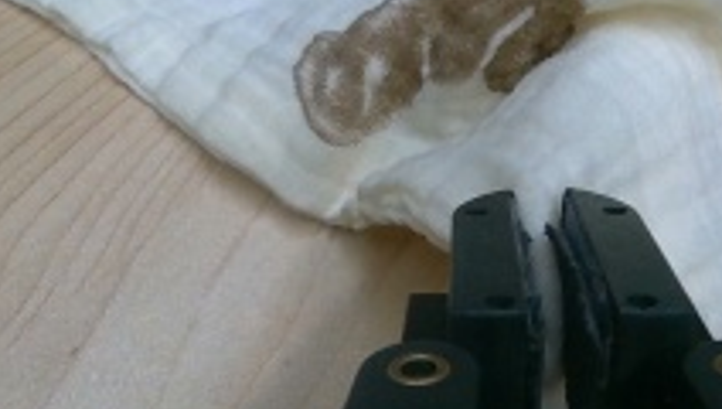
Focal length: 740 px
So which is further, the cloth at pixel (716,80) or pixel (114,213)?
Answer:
Pixel (114,213).
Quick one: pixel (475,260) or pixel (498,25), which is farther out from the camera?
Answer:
Pixel (498,25).
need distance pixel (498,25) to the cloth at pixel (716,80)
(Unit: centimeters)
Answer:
~4.1 cm.
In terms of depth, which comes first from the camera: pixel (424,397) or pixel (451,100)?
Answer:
Pixel (424,397).
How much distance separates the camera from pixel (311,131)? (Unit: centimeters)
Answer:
~15.4 cm.
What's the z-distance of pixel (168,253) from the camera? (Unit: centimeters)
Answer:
~15.0 cm.
